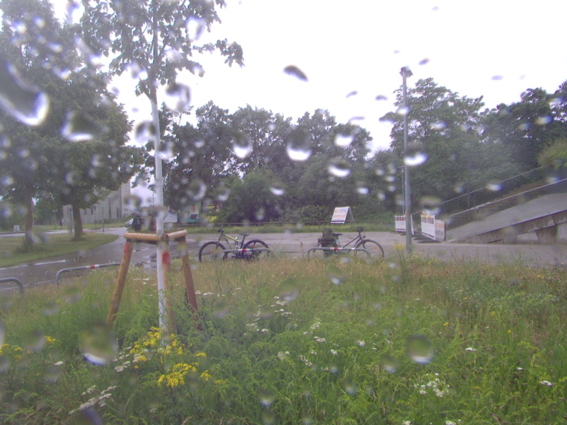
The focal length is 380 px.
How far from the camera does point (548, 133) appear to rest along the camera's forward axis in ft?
120

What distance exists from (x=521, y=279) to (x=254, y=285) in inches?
158

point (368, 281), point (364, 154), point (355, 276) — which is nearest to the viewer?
point (368, 281)

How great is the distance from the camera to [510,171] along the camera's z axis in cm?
3535

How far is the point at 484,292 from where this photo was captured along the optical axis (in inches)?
184

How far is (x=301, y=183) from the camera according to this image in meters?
47.0

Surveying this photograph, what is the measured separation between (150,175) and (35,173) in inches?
1158

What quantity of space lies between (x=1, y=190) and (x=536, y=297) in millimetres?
26951

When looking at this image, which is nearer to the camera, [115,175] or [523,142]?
[115,175]

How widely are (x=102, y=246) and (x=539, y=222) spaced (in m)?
19.0

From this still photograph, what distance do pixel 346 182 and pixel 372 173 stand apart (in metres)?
2.85

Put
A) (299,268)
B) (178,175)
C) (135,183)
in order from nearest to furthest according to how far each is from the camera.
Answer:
(299,268) → (135,183) → (178,175)

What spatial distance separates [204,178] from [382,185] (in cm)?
2199

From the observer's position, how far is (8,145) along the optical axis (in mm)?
13892

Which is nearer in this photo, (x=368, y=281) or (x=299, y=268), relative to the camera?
(x=368, y=281)

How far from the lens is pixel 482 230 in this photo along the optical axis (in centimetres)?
1543

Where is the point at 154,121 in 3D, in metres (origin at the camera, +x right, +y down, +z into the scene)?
(-1.13, -0.77, 3.31)

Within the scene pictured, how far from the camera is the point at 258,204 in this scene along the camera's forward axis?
40.7 meters

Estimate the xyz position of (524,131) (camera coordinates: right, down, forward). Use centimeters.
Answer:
(2468, -802, 4111)

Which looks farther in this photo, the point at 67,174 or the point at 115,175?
the point at 115,175

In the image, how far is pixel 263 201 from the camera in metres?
42.0

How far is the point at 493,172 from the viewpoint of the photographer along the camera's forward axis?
36250 mm

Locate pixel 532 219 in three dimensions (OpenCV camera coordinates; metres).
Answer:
(8.92, 0.25, 14.31)
